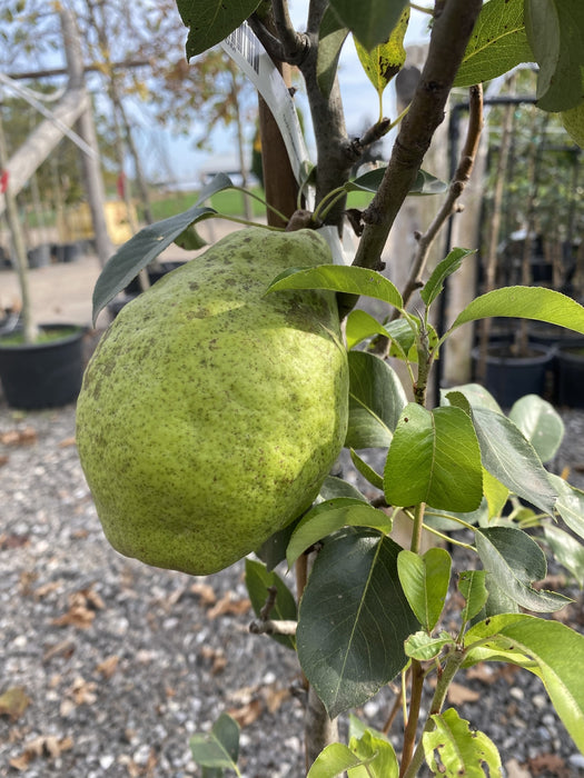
> Which is the more distant of the green pear at (214, 404) and the thin stem at (453, 192)?
a. the thin stem
b. the green pear
a
> Depth to the white plastic tag at (270, 93), please.
a. 12.7 inches
b. 2.8 inches
c. 5.9 inches
a
> Quick one: depth of point (96, 429)?
a. 17.2 inches
b. 11.4 inches
c. 7.6 inches
b
